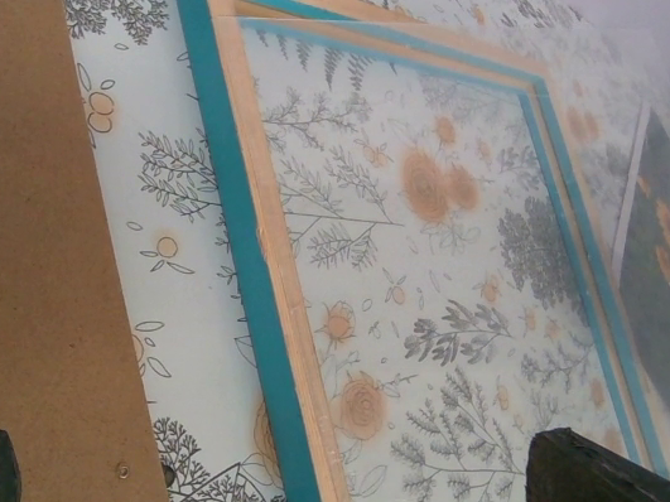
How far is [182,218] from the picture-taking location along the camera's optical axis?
20.6 cm

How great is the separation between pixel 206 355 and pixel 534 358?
9.66 inches

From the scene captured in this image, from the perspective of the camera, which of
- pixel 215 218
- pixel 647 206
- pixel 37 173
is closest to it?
pixel 37 173

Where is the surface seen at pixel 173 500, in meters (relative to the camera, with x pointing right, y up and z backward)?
(-0.054, -0.083, -0.173)

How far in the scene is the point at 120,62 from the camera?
0.205 meters

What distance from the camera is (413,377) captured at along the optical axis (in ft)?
0.913

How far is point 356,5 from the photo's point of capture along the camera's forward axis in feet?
1.042

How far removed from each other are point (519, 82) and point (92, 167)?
0.390 metres

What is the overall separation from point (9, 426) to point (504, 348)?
281mm

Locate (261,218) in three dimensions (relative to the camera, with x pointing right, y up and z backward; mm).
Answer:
(-29, 13, -213)

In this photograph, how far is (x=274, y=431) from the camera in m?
0.207

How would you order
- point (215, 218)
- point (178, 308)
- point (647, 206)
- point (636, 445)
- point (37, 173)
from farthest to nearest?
point (647, 206), point (636, 445), point (215, 218), point (178, 308), point (37, 173)

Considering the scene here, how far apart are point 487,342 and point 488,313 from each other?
19 mm

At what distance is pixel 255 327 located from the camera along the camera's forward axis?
0.211 m

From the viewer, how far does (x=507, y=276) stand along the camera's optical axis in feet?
1.223

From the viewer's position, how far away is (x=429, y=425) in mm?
277

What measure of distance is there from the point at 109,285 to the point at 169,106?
83mm

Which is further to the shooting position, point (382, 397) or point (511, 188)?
point (511, 188)

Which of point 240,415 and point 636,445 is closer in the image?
point 240,415

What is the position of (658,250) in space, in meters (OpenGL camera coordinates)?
(0.328, 0.000, -0.608)

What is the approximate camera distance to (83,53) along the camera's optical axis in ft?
0.638

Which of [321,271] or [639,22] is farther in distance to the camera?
[639,22]

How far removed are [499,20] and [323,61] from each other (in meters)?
0.252
